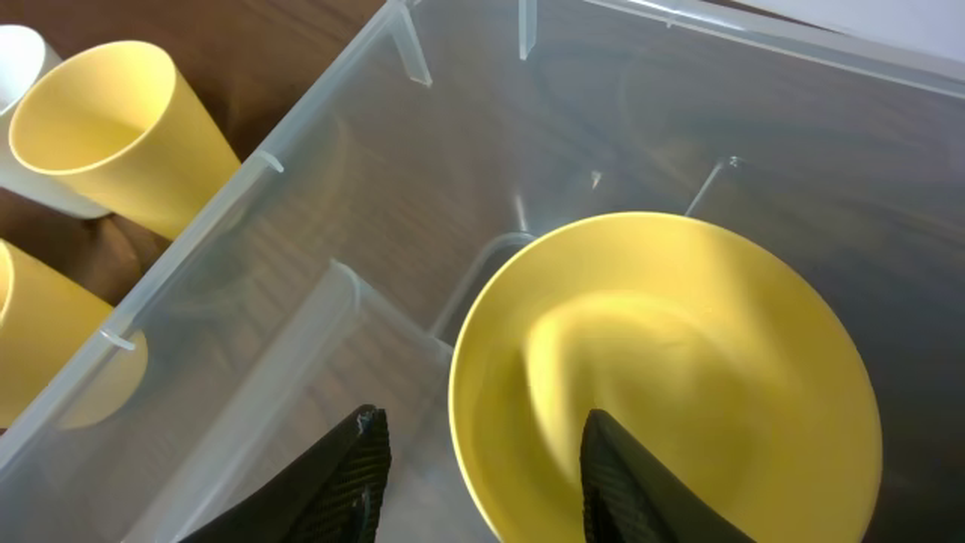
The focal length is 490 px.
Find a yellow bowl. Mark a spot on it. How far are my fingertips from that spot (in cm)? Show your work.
Where the fingertips would meet: pixel (477, 449), depth ≈ 9.5 cm
Yellow bowl: pixel (644, 319), depth ≈ 15.9 cm
Forward = object depth - fingertip depth = 15.9 - 9.5 = 6.4 cm
Right of the fingertips ≈ 5.4 cm
Down from the fingertips ≈ -1.9 cm
Straight-line distance = sqrt(forward^2 + right^2 + down^2) = sqrt(6.4^2 + 5.4^2 + (-1.9)^2) = 8.6 cm
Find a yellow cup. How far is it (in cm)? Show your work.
Position in the image: (115, 130)
Opposite edges: (95, 201), (169, 56)
Size in pixels = sqrt((169 - 95)^2 + (201 - 56)^2) = 163 px
True size ≈ 7.2 cm
Depth = focal length * true size / size in pixels = 490 * 7.2 / 163 = 21.6 cm
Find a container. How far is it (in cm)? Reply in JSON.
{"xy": [507, 118], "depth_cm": 16.7}
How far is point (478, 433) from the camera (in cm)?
14.6
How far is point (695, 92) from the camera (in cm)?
12.8
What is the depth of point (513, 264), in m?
0.150
